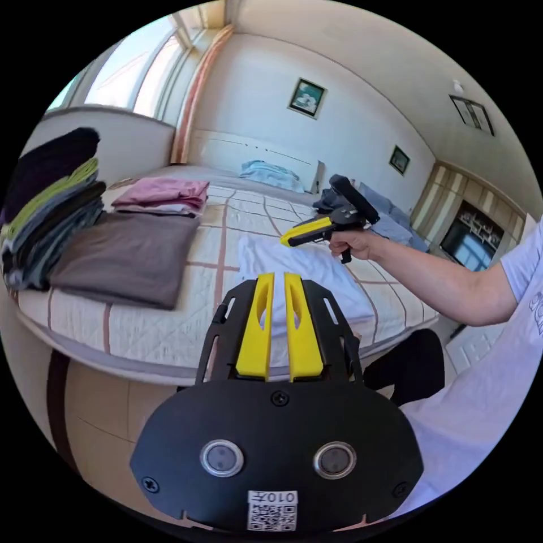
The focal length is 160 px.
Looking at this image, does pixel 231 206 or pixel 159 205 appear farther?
pixel 231 206

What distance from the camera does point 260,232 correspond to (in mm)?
577

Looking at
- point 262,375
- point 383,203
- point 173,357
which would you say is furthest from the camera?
point 383,203

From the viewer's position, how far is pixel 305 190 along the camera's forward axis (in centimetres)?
217.5

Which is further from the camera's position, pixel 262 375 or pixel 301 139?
pixel 301 139

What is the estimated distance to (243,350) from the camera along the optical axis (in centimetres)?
7.0

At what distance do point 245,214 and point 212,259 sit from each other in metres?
0.398

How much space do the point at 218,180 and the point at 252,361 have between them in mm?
1587

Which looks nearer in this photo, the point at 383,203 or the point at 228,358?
the point at 228,358

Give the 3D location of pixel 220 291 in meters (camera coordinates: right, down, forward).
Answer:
(-0.105, 0.029, 0.313)

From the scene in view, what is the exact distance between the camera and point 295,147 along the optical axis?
1.980 meters

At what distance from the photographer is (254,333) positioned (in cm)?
7.8

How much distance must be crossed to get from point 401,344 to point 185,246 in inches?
35.14

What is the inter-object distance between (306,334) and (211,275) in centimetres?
29.8

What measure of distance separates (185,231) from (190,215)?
140mm

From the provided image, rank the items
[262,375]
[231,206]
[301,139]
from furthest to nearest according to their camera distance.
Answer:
1. [301,139]
2. [231,206]
3. [262,375]

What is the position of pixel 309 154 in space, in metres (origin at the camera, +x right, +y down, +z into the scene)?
(0.585, -1.985, 2.076)

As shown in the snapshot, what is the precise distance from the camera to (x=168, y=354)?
0.198 m

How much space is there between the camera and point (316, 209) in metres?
1.048

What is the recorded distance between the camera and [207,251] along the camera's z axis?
391 millimetres

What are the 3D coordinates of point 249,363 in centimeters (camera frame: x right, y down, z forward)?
(-1.1, 3.8, 6.5)

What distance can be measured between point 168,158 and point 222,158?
0.761 m

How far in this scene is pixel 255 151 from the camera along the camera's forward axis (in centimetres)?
189.6
